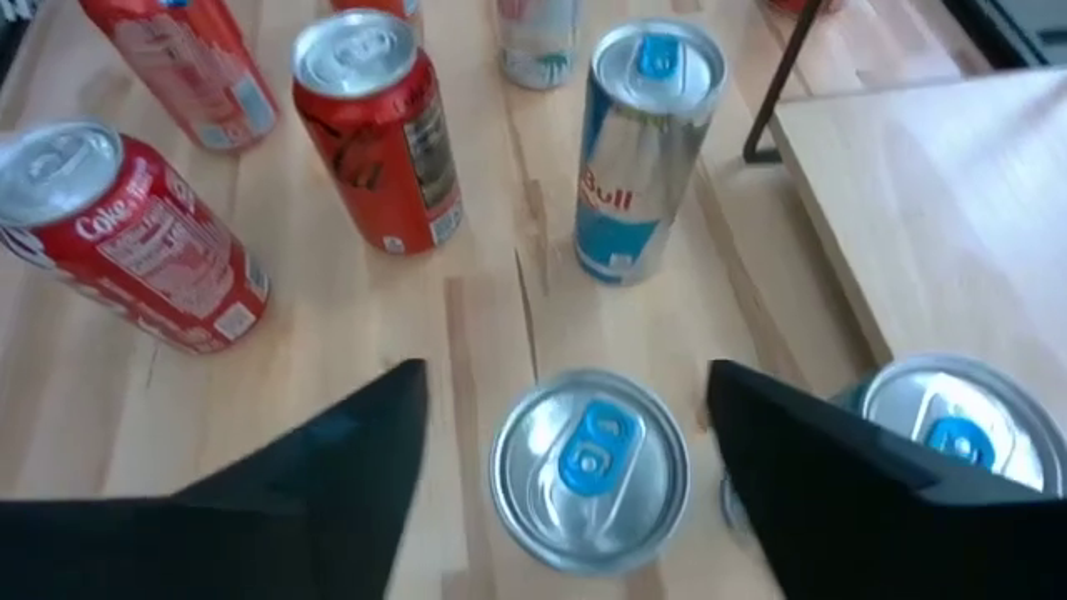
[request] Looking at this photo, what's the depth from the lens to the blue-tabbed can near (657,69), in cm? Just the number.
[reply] 20.4
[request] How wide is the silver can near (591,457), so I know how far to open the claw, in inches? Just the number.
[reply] 2.0
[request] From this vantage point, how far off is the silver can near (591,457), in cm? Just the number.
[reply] 13.8
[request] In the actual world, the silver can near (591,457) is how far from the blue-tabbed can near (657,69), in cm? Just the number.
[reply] 14.7
